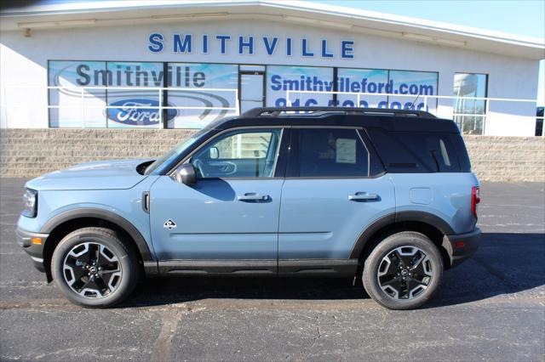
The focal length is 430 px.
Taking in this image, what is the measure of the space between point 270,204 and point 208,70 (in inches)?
487

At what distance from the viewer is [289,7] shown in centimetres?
1391

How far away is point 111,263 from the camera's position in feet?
12.7

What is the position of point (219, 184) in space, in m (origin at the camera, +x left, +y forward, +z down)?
(0.47, 3.78, 0.03)

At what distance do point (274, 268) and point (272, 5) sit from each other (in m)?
11.9

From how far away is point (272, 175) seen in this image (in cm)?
388

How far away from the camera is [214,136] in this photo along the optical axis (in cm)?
392

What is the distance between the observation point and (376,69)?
15.9 meters

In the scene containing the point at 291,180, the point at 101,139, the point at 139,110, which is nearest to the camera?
the point at 291,180

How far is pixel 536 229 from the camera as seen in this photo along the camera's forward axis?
7.32m

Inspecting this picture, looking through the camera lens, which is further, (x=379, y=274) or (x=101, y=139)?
(x=101, y=139)

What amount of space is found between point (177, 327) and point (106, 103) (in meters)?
13.2

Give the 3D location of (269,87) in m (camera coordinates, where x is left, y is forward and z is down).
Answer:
(0.11, 15.45, -3.41)

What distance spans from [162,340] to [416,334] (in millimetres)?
2077

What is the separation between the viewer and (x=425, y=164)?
4.02 meters

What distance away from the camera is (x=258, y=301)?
418cm

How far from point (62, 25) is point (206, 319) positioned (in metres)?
14.0

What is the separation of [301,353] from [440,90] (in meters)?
15.2

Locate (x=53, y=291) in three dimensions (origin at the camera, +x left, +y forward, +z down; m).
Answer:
(2.24, 4.36, 1.13)

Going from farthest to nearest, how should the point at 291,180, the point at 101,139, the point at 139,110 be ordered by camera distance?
the point at 139,110
the point at 101,139
the point at 291,180

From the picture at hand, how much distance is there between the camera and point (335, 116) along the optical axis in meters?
4.05

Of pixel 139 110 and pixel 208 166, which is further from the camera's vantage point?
pixel 139 110

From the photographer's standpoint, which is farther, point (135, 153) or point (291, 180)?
point (135, 153)
